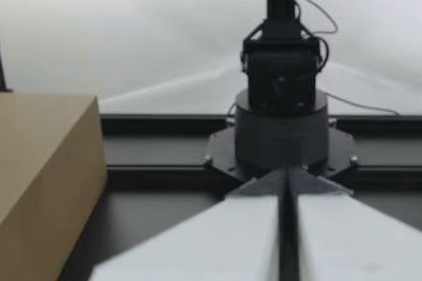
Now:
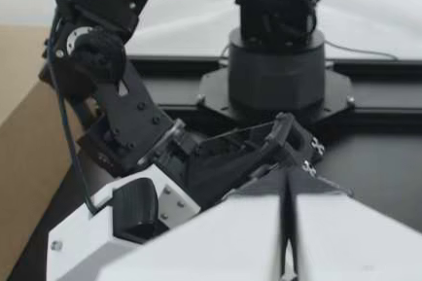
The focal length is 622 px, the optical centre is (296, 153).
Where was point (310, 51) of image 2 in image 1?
[315, 113]
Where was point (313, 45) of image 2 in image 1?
[317, 107]
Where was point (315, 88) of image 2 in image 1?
[319, 148]
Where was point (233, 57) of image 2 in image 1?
[240, 120]
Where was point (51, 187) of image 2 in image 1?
[64, 252]
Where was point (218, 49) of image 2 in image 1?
[225, 106]
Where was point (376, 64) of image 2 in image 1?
[378, 120]
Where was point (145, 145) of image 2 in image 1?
moved
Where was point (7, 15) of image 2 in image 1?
[21, 77]
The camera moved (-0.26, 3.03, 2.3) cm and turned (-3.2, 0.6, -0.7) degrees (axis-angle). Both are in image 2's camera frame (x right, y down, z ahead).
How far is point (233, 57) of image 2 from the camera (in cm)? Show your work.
Match in image 1: (240, 120)
Lens distortion: small
Without the rotation = (240, 120) rotated by (3.2, -0.6, 0.7) degrees = (234, 84)
Disparity in y = 84 - 57 = 27 px
Pixels from centre = 84 - 153 = -69 px
Depth = (focal length * move down - pixels from centre * move ahead) / disparity = (622 * 3.03 - (-69) * 2.3) / 27 = (1884.66 - (-158.7)) / 27 = 2043.36 / 27 = 75.7 cm
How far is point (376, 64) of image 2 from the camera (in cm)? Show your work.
Match in image 1: (378, 120)
Lens distortion: small
Without the rotation = (378, 120) rotated by (3.2, -0.6, 0.7) degrees = (372, 86)
Disparity in y = 86 - 64 = 22 px
Pixels from centre = 86 - 153 = -67 px
Depth = (focal length * move down - pixels from centre * move ahead) / disparity = (622 * 3.03 - (-67) * 2.3) / 22 = (1884.66 - (-154.1)) / 22 = 2038.76 / 22 = 92.7 cm
